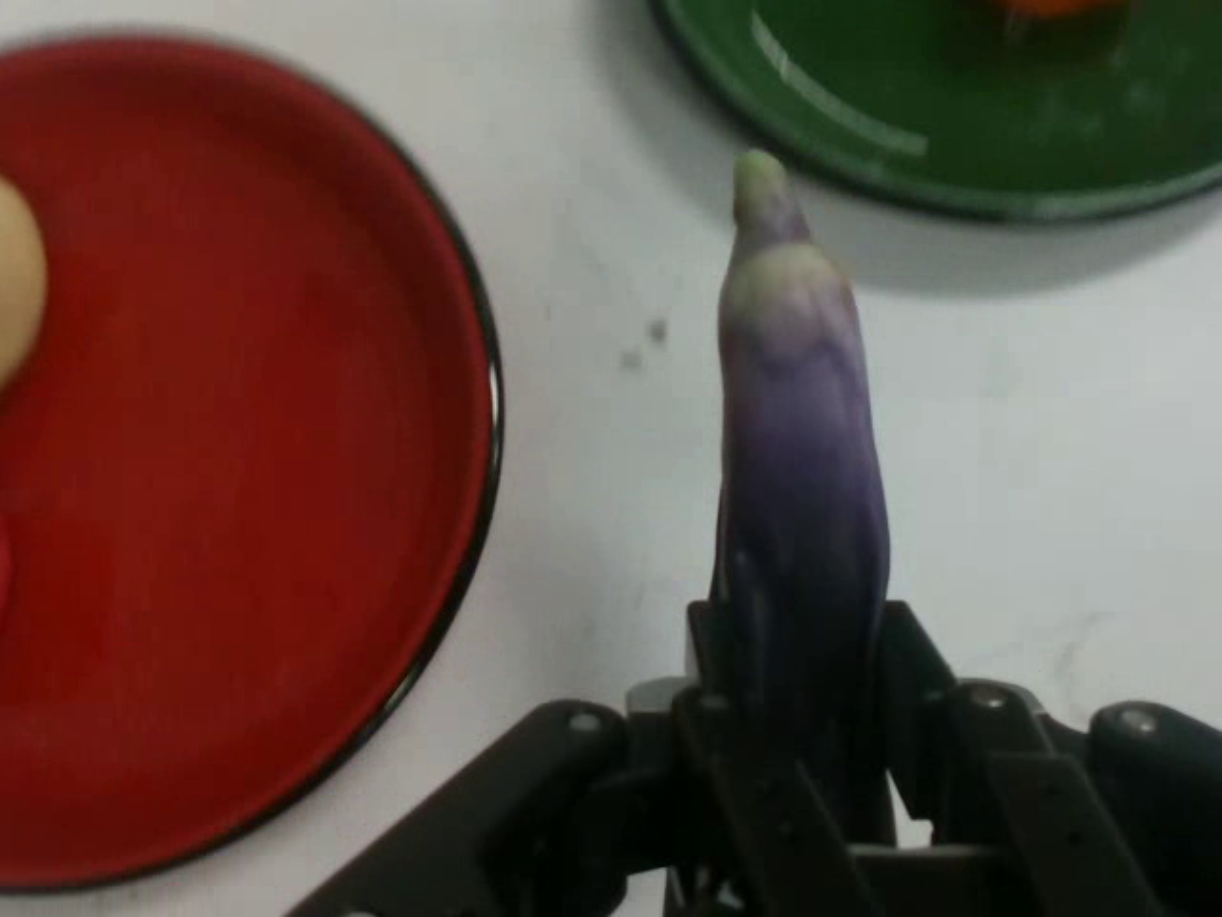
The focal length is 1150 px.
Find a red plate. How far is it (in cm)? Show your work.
Pixel: (252, 421)
Edge pixels: (250, 58), (250, 824)
Span in the image = 824 - 58 = 766 px
Real span ≈ 21.0 cm
Depth = focal length · real span / span in the image = 1150 · 21.0 / 766 = 31.5 cm
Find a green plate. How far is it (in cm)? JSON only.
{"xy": [957, 106], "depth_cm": 33.8}
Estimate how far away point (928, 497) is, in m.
0.322
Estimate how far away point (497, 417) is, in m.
0.320
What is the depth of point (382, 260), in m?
0.336
